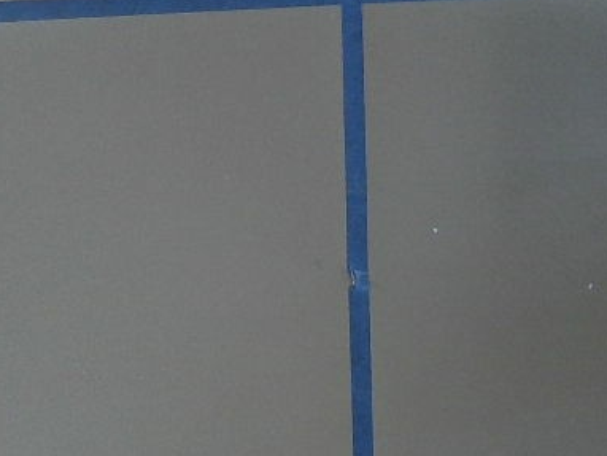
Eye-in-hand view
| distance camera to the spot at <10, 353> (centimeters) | 35.7 |
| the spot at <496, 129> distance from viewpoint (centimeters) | 36.9 |
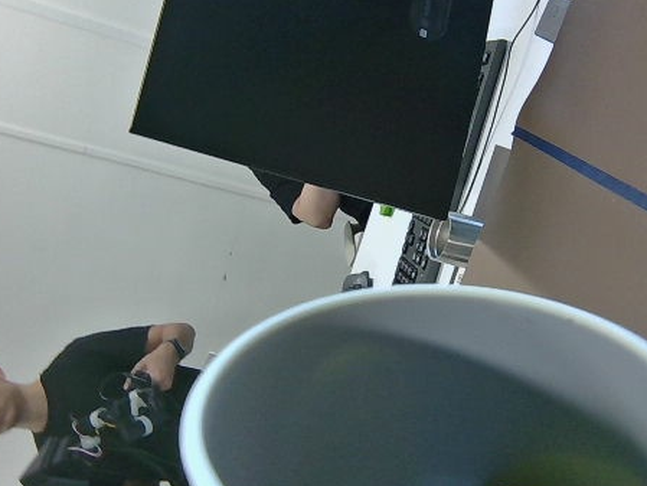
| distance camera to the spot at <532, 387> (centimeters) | 14.4 |
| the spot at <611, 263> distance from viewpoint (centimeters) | 46.0 |
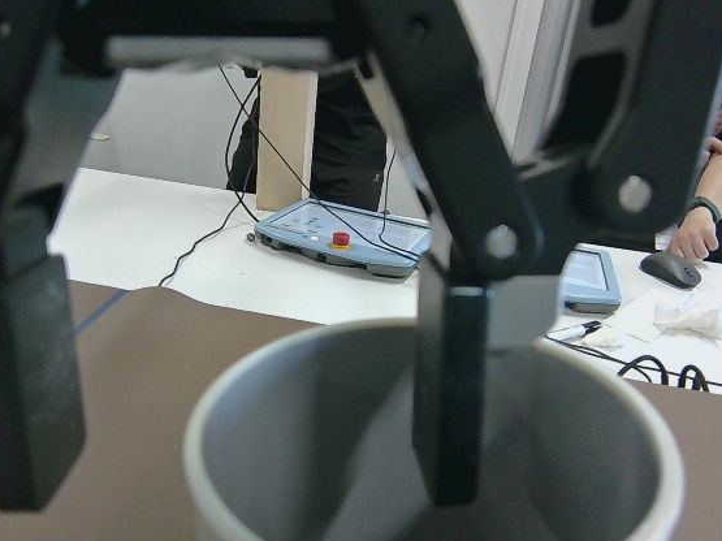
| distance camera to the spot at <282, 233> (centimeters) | 103.4 |
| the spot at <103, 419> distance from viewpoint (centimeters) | 45.6 |
